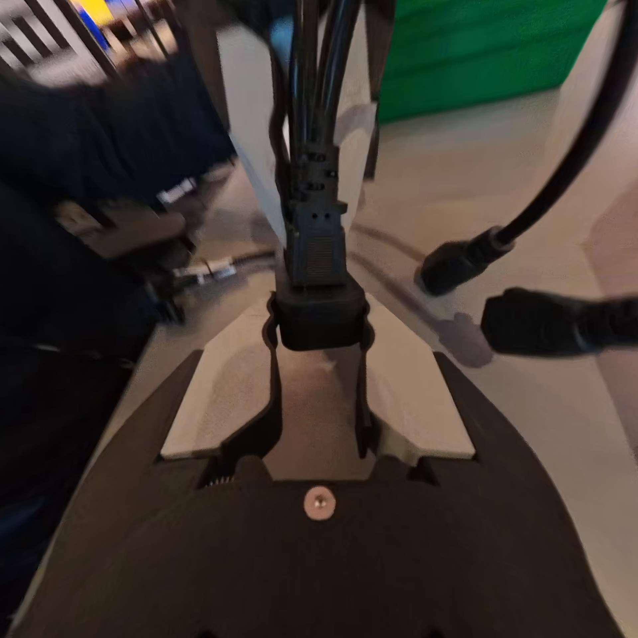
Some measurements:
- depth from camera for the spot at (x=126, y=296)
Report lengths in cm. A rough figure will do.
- 36 centimeters
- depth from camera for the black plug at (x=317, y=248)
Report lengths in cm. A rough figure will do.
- 11 centimeters
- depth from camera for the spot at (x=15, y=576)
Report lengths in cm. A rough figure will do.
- 34 centimeters
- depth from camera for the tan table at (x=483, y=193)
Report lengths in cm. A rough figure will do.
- 25 centimeters
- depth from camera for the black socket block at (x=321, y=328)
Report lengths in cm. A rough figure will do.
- 11 centimeters
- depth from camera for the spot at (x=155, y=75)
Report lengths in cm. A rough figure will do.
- 24 centimeters
